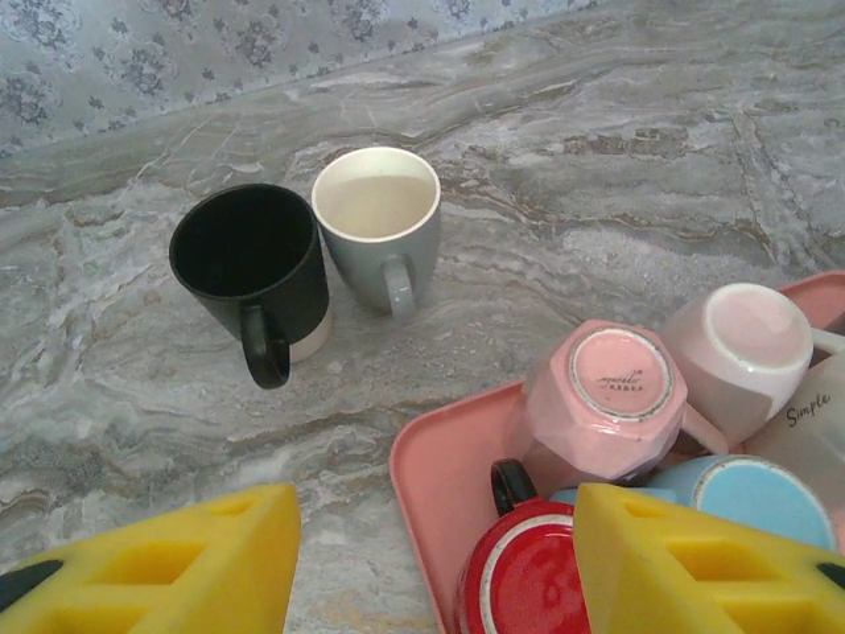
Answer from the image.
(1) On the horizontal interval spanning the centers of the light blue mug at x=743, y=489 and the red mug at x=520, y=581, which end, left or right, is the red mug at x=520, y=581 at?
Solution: left
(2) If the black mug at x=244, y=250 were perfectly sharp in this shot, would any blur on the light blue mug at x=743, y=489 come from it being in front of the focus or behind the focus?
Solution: in front of the focus
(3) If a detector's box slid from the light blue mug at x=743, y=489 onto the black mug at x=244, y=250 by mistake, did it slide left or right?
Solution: left
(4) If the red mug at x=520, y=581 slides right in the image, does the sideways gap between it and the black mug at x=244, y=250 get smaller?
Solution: no
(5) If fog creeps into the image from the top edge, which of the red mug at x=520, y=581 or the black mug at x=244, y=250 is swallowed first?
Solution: the black mug
